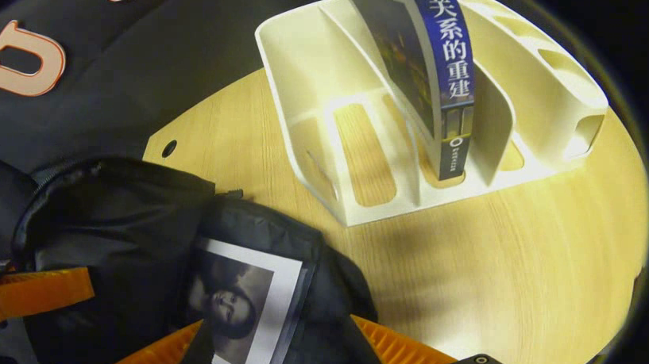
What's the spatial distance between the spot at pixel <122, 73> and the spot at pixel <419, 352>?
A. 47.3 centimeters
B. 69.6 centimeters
B
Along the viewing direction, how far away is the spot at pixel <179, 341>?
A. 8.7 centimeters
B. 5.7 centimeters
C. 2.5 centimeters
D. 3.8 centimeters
A
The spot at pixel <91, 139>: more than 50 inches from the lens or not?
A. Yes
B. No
B
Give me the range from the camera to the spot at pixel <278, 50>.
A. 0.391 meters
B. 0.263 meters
B
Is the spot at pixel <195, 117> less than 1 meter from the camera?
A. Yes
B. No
A
